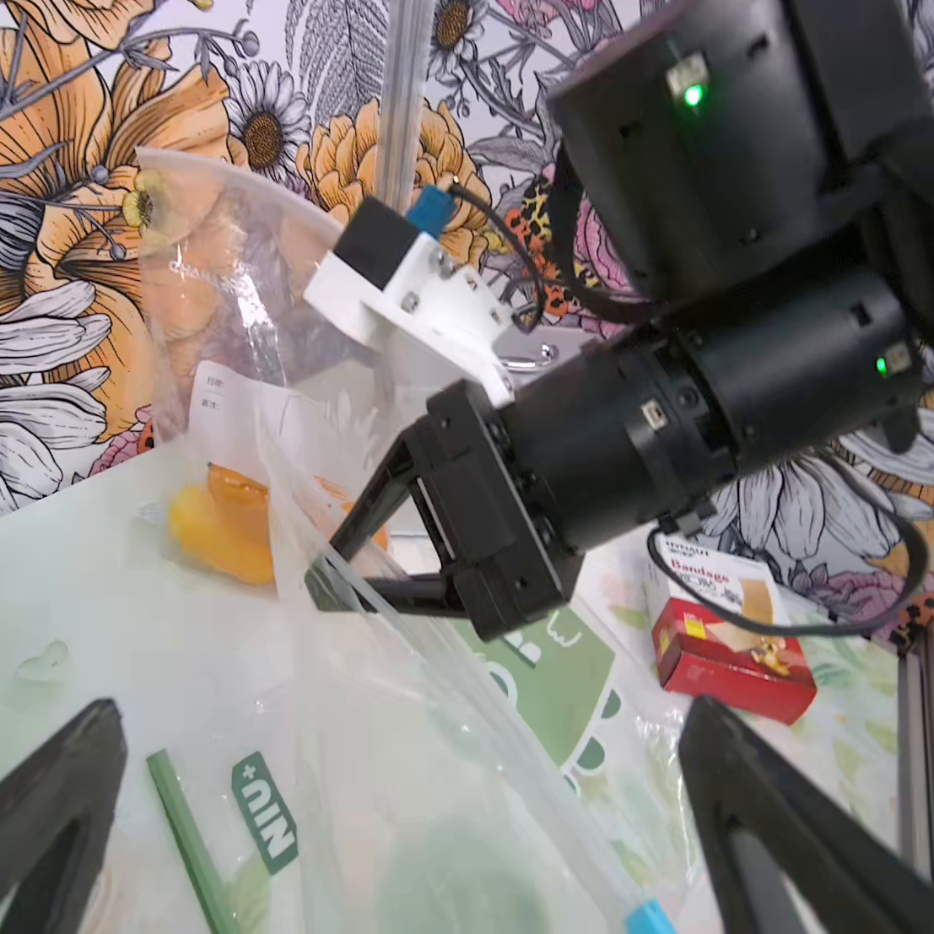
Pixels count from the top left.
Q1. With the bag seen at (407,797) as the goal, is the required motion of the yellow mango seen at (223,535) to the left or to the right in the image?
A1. right

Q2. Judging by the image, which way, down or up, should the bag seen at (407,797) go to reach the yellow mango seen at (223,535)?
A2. up

